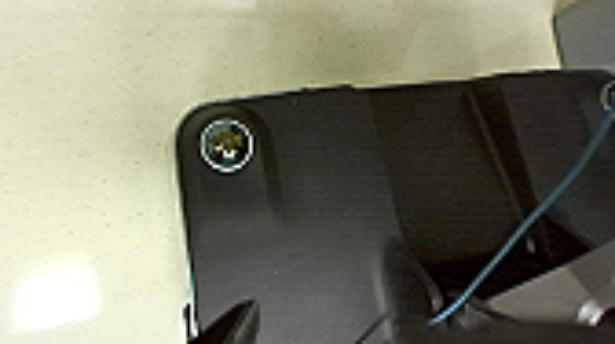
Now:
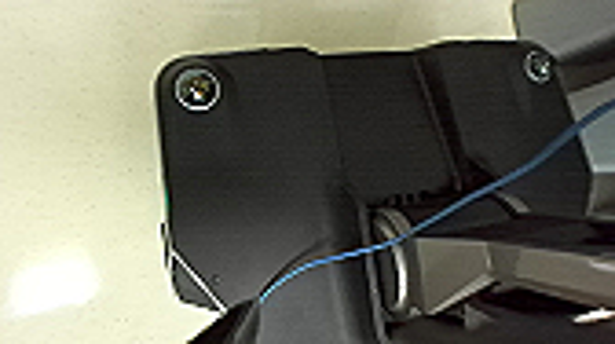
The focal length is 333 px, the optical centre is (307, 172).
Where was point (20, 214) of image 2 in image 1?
[15, 268]
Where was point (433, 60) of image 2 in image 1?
[496, 94]
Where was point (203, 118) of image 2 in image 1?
[233, 179]
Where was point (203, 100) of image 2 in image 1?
[233, 158]
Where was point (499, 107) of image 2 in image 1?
[575, 150]
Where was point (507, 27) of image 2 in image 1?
[547, 40]
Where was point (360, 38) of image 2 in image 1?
[390, 57]
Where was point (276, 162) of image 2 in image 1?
[323, 231]
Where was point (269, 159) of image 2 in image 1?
[314, 227]
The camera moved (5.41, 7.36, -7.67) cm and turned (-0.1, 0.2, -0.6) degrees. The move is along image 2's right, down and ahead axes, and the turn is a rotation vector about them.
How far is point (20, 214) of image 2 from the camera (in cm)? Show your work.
Same point in image 1: (15, 268)
Lens distortion: small
With the camera's turn undone = (15, 268) rotated by (0.1, -0.2, 0.6) degrees = (12, 265)
Disparity in y = 265 − 214 = 51 px
Pixels from centre = 265 − 172 = 93 px
Depth = (focal length × move down − pixels from centre × move ahead) ÷ disparity = (333 × 7.36 − 93 × (-7.67)) ÷ 51 = (2450.88 − (-713.31)) ÷ 51 = 3164.19 ÷ 51 = 62.0 cm
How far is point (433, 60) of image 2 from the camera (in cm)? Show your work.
Same point in image 1: (496, 94)
Lens distortion: small
With the camera's turn undone = (496, 94) rotated by (0.1, -0.2, 0.6) degrees = (495, 96)
Disparity in x = 495 − 433 = 62 px
Pixels from centre = 495 − 307 = 188 px
Depth = (focal length × move right − pixels from centre × move ahead) ÷ disparity = (333 × 5.41 − 188 × (-7.67)) ÷ 62 = (1801.53 − (-1441.96)) ÷ 62 = 3243.49 ÷ 62 = 52.3 cm
